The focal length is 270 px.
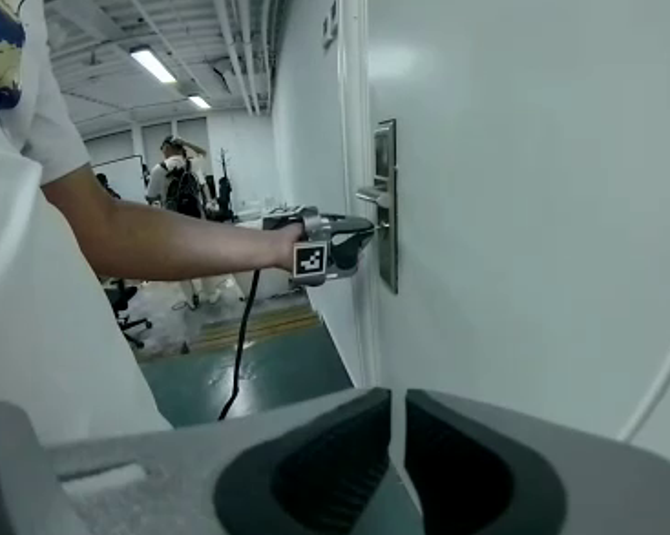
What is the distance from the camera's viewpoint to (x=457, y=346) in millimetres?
370

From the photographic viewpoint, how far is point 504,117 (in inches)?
8.11

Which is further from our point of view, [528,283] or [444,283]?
[444,283]

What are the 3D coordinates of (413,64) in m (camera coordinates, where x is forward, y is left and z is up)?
(0.335, -0.103, 0.298)

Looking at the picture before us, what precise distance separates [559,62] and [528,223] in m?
0.141

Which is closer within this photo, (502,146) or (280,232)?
(502,146)

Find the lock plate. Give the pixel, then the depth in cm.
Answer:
(386, 205), 48.2 cm

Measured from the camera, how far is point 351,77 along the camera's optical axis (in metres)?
0.538

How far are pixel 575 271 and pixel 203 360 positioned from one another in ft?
6.251

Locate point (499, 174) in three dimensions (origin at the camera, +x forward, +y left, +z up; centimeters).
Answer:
(23.2, -15.9, 9.3)

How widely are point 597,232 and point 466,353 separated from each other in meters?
0.255

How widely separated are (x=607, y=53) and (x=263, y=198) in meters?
4.842

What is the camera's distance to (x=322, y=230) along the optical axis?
45.1 centimetres

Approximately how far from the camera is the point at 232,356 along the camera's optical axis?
1.697 metres

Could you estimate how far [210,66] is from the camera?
2.764 meters

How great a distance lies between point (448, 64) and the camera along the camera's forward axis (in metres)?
0.263

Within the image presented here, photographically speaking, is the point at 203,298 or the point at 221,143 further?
the point at 221,143

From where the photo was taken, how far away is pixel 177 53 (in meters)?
2.337
